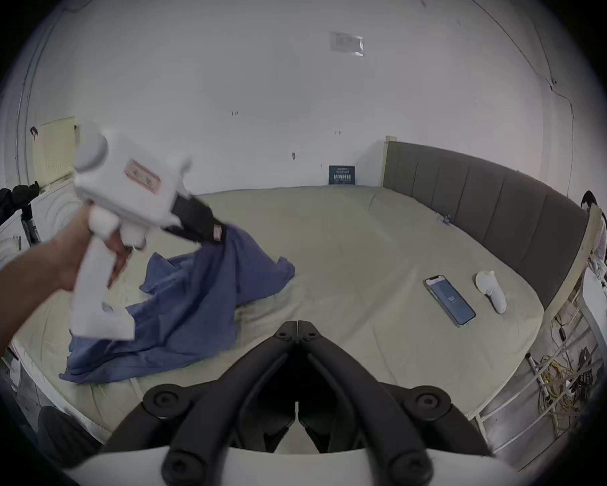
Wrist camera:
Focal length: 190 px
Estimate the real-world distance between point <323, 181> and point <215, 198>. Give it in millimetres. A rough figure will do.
about 660mm

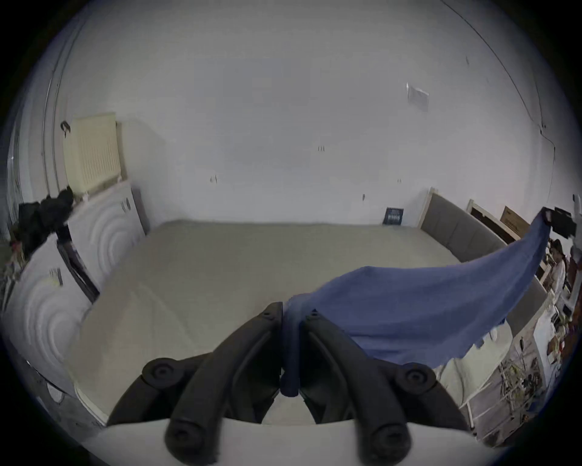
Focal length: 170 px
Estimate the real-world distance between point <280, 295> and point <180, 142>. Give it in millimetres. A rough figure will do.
about 1028mm

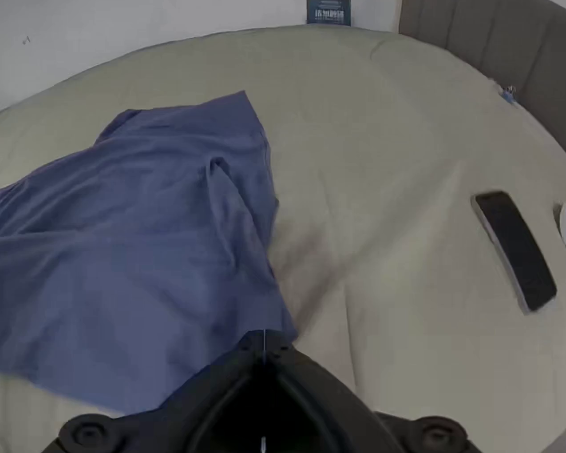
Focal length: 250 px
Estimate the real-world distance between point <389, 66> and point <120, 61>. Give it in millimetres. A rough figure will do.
about 856mm

